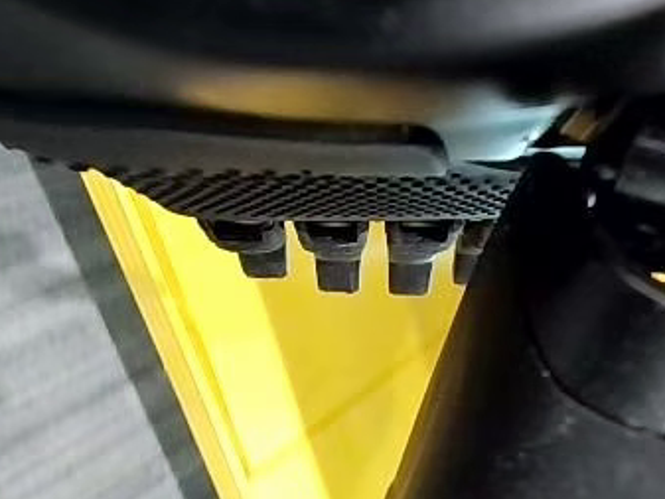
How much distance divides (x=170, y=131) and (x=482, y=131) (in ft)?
0.108

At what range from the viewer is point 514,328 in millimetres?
69

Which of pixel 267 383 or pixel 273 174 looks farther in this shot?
pixel 267 383

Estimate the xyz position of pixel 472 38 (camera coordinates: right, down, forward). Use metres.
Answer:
(0.012, -0.018, 0.054)

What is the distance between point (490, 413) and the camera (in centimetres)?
7.2

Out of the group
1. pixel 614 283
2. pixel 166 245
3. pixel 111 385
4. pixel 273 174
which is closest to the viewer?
pixel 614 283

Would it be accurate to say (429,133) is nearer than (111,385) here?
Yes

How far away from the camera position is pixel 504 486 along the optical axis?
0.072 m

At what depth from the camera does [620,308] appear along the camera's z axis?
0.198 feet

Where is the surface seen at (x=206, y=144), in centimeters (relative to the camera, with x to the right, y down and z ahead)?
(-1.4, -1.1, 7.0)

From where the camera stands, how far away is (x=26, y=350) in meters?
0.643

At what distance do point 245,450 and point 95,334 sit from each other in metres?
0.234

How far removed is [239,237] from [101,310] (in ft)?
1.999

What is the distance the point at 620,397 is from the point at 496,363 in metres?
0.015

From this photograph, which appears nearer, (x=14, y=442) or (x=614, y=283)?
(x=614, y=283)

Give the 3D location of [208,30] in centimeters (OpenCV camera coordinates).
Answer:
(-1.0, -1.8, 5.6)

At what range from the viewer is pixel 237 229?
5.44 inches

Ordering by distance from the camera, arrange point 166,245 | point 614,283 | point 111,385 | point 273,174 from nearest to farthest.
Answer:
point 614,283 → point 273,174 → point 166,245 → point 111,385

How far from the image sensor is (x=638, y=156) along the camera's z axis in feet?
0.203

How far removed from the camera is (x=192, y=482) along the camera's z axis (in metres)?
0.758

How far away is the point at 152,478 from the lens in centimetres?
72.3

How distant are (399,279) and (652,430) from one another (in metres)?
0.112
